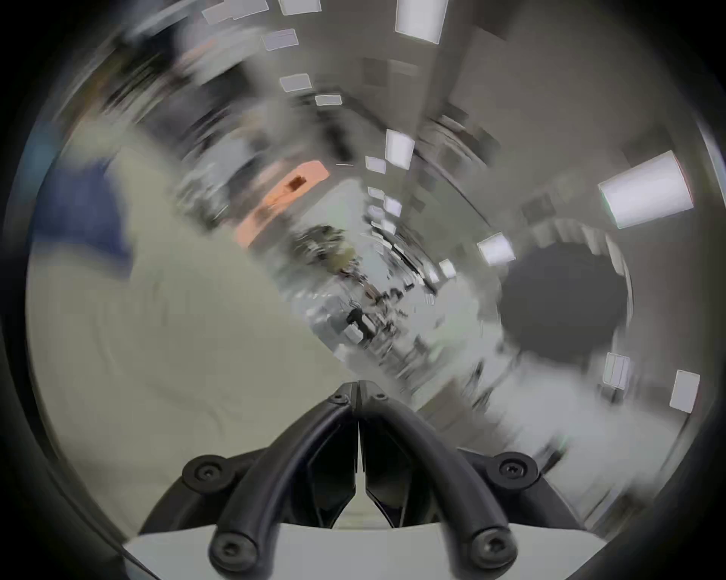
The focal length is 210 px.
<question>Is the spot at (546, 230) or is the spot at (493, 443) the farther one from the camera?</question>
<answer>The spot at (546, 230)</answer>
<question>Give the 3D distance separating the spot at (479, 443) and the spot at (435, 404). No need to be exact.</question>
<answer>About 46 cm</answer>
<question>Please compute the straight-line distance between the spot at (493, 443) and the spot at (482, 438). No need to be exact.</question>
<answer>About 6 cm</answer>
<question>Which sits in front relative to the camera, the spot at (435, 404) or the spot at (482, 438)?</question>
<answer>The spot at (482, 438)</answer>
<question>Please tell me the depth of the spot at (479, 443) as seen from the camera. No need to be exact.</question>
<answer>About 58 cm</answer>
